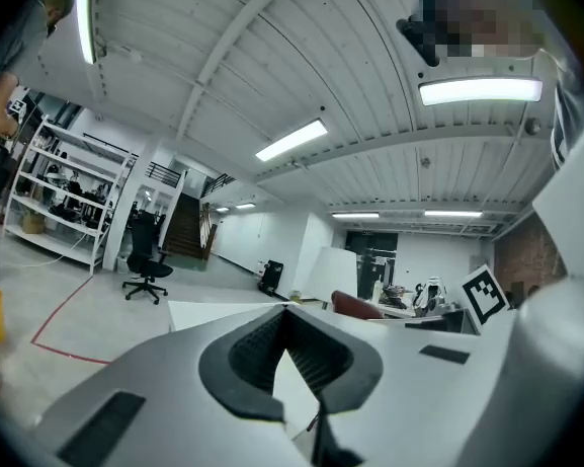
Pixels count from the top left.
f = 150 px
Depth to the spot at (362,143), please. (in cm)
The spot at (362,143) is at a depth of 194.6 cm.
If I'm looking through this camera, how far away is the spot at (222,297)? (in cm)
The distance from the camera to the spot at (222,297) is 268.8 cm.
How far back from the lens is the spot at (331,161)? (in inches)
The camera sees the spot at (331,161) at a depth of 91.9 in.
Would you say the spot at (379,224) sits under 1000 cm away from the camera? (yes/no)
Yes
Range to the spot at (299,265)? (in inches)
Measured from the camera, the spot at (299,265) is 145.7 in away.
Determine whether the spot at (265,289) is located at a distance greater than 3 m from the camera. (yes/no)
Yes
